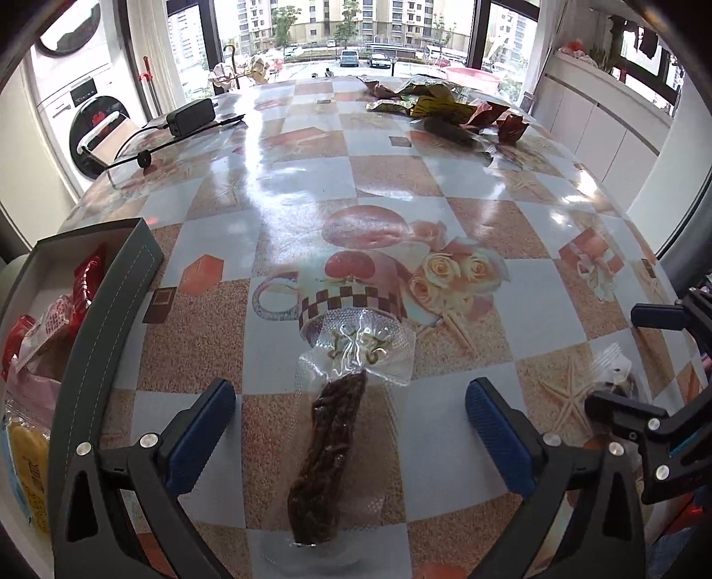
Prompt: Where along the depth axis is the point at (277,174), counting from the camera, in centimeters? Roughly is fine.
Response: 20 centimeters

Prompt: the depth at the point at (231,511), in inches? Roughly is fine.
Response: 3 inches

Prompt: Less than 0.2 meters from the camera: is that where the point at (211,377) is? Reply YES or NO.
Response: YES

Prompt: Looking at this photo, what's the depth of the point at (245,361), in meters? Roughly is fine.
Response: 0.12 meters

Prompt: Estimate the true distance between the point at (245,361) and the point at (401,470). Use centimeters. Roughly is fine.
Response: 8 centimeters

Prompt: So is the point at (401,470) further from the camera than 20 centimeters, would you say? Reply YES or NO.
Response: NO

